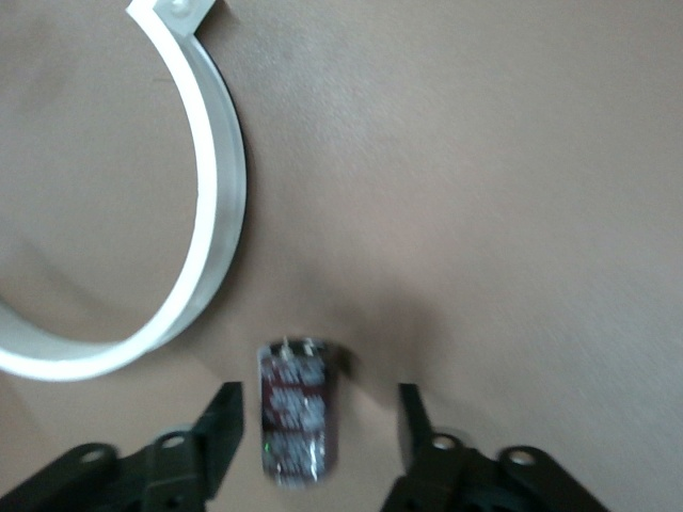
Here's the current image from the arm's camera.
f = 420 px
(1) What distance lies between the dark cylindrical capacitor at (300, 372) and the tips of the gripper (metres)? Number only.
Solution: 0.033
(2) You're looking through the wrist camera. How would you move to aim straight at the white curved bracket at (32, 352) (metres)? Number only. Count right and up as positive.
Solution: -0.126, 0.021
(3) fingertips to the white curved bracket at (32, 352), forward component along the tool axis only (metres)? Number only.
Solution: 0.016
